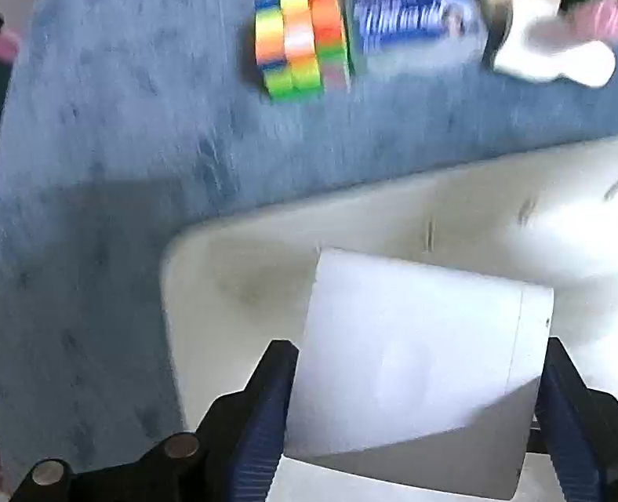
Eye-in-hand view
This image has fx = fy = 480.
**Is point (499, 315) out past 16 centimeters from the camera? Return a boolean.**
false

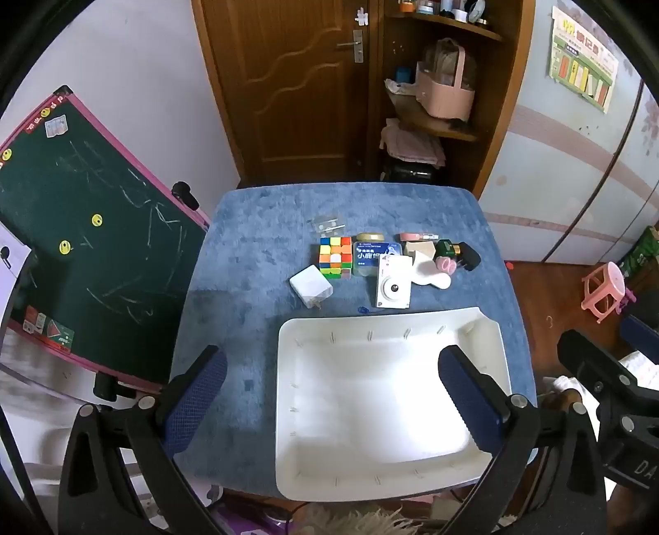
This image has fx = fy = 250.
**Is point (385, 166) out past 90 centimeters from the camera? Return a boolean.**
true

